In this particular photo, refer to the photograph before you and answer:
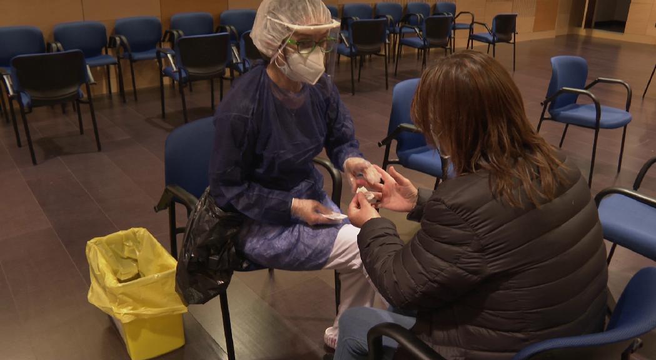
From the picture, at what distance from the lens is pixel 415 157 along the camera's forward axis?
2818mm

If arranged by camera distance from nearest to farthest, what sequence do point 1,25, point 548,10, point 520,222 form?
1. point 520,222
2. point 1,25
3. point 548,10

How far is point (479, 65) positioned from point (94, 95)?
5.42 m

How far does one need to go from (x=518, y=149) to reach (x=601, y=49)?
9410 millimetres

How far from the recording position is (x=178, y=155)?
2014 mm

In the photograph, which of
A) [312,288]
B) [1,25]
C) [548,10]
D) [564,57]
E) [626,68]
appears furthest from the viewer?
[548,10]

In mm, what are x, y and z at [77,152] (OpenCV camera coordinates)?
(-1926, -209, 4133)

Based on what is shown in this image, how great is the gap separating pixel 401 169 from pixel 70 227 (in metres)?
2.20

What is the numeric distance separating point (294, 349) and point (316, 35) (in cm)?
123

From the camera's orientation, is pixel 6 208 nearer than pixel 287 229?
No

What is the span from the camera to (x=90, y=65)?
5.00 metres

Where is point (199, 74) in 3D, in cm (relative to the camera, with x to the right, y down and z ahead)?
(-112, -92, 467)

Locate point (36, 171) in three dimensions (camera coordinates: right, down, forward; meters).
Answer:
(-2.06, -0.06, 3.79)

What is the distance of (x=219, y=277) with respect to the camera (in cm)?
178

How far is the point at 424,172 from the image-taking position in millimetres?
2789

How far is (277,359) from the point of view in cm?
210

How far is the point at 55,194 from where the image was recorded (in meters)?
3.43

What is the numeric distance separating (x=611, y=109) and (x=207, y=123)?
10.2 ft

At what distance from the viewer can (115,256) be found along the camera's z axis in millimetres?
2184

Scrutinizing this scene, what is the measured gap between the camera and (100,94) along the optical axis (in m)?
5.80

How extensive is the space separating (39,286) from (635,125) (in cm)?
500

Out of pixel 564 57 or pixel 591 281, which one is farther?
pixel 564 57
